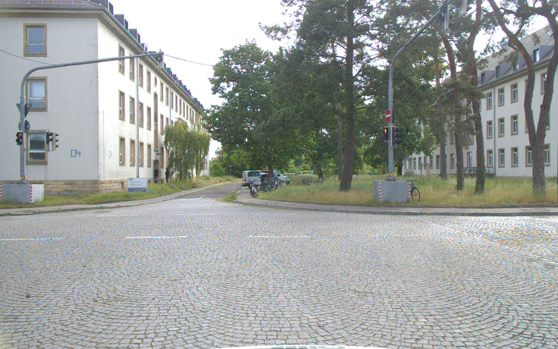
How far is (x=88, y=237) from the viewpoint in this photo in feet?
37.0

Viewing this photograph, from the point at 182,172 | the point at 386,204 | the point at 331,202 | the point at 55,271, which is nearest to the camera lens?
the point at 55,271

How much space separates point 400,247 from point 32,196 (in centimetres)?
1911

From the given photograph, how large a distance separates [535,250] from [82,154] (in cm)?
2941

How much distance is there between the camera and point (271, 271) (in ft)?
24.1

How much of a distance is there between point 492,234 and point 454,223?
7.55ft

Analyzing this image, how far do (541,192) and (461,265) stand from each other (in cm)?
1558

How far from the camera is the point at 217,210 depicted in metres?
20.0

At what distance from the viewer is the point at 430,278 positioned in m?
6.88

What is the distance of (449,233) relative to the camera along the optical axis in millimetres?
11843

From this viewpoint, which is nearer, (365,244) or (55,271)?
(55,271)

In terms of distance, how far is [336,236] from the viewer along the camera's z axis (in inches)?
443

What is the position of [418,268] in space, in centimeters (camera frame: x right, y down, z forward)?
(220, 150, 766)

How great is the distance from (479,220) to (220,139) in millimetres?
28181

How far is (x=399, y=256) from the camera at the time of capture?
8.76 meters

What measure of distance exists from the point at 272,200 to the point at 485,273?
717 inches

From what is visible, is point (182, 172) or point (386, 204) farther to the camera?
point (182, 172)

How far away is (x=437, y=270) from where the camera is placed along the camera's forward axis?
745 cm

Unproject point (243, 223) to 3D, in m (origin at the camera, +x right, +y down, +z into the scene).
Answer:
(-1.20, 1.47, 14.10)

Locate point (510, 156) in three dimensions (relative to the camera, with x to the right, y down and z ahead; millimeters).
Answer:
(26445, -1624, 54619)

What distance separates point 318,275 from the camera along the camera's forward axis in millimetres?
7061

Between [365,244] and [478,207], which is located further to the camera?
[478,207]

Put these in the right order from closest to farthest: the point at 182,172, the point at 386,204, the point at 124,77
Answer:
the point at 386,204 → the point at 124,77 → the point at 182,172
